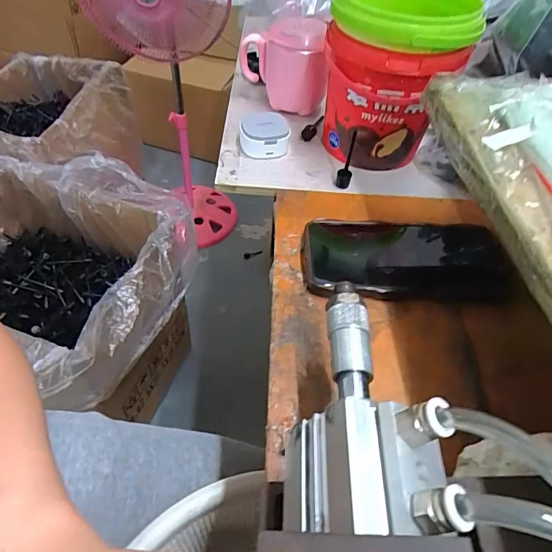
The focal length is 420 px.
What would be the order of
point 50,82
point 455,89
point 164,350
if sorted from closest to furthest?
point 455,89 < point 164,350 < point 50,82

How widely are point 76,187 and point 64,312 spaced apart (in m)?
0.242

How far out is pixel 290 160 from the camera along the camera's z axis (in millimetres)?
465

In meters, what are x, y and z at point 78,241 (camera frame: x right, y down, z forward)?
(-0.446, -0.078, 0.926)

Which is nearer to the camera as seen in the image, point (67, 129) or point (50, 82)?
point (67, 129)

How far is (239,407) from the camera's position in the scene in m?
1.000

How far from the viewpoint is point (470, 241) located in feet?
1.681

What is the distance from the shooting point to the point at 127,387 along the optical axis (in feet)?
2.594

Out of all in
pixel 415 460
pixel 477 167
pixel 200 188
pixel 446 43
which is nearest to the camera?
pixel 415 460

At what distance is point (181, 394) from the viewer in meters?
0.999

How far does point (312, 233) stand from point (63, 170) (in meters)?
0.528

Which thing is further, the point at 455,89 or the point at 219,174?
the point at 219,174

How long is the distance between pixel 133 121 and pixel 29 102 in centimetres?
28.3

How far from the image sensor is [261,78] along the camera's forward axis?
1.788 feet

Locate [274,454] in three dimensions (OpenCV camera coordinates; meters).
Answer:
(-0.002, 0.108, 0.261)

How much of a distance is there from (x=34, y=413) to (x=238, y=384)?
2.701 ft

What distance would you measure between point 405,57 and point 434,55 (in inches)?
0.96

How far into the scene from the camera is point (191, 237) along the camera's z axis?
806 mm

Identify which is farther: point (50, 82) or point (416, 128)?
point (50, 82)

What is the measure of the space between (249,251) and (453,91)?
107.2 centimetres

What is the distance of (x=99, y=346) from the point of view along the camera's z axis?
574 millimetres

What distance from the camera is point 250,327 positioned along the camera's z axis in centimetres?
111.2

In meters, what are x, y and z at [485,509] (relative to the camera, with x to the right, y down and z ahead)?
(0.070, 0.078, 0.150)
